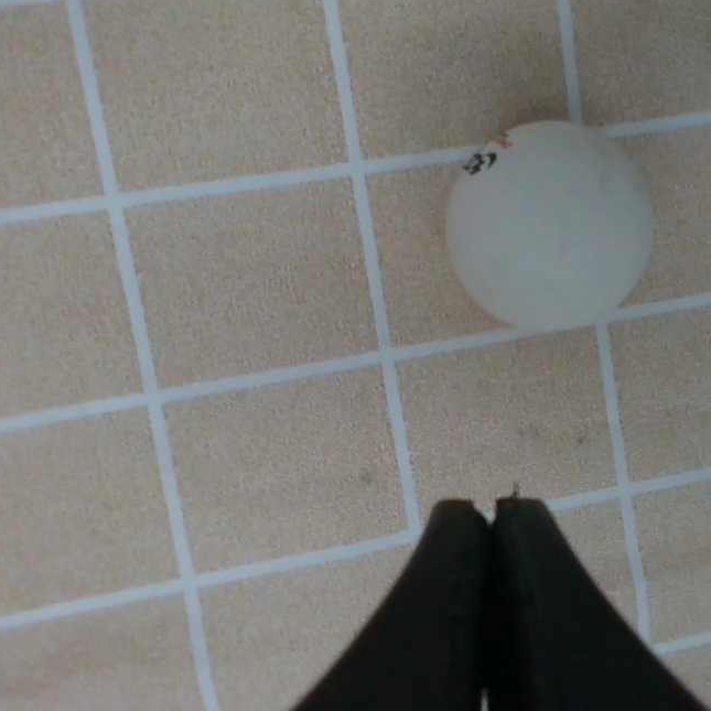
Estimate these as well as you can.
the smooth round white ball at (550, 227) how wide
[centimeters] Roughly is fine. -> around 4 centimeters
